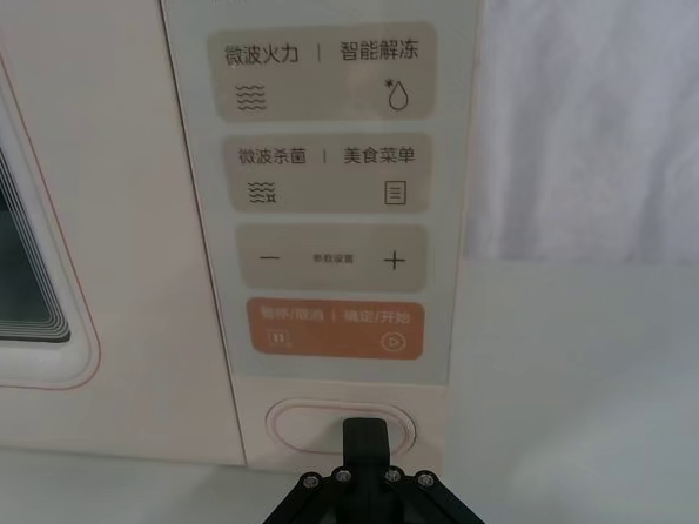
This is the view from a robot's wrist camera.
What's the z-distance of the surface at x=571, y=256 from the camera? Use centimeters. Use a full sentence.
The estimated depth of the surface at x=571, y=256 from the camera is 46.9 centimeters.
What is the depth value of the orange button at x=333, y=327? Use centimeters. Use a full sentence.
The orange button at x=333, y=327 appears at a camera distance of 15.3 centimeters.
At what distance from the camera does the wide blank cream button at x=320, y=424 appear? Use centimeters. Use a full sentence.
Along the camera's viewing axis, the wide blank cream button at x=320, y=424 is 17.5 centimeters out.
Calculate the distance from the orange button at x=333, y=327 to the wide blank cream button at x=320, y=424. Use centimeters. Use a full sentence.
From the orange button at x=333, y=327 to the wide blank cream button at x=320, y=424 it is 4.6 centimeters.
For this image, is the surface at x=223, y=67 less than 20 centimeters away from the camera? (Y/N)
Y
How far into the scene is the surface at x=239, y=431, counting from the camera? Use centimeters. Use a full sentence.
Seen from the camera, the surface at x=239, y=431 lies at a depth of 18.3 centimeters.
